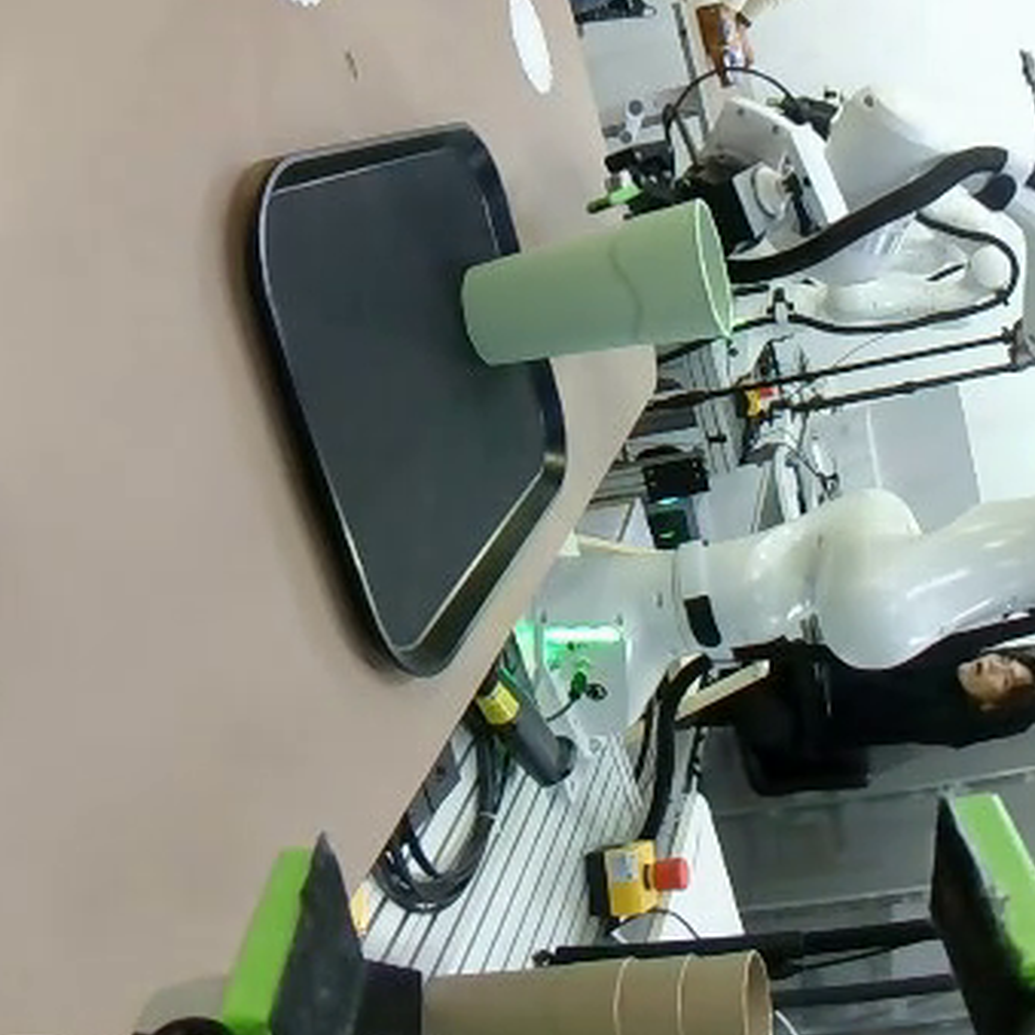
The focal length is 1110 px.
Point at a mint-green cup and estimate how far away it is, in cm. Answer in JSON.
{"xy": [645, 279], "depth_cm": 64.4}
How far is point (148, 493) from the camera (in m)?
0.370
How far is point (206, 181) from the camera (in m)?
0.432
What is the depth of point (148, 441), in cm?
37.5
